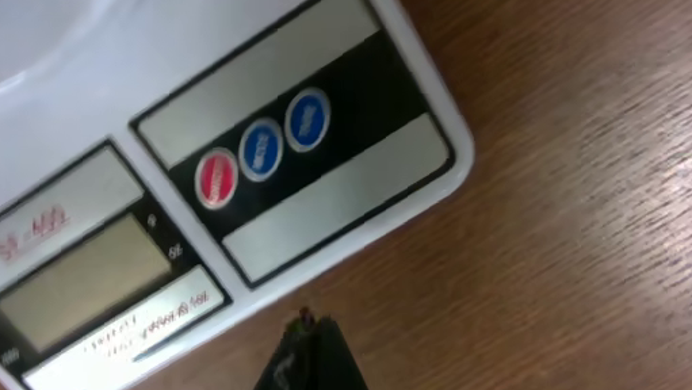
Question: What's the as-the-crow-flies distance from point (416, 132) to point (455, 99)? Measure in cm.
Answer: I get 2.4 centimetres.

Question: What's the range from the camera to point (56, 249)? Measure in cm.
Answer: I'd say 11.5 centimetres.

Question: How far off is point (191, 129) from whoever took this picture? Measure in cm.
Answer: The camera is 11.0 centimetres from point (191, 129).

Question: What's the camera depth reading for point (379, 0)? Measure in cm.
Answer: Roughly 10.6 centimetres from the viewpoint.

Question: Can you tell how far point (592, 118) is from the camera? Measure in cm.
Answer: Roughly 13.2 centimetres.

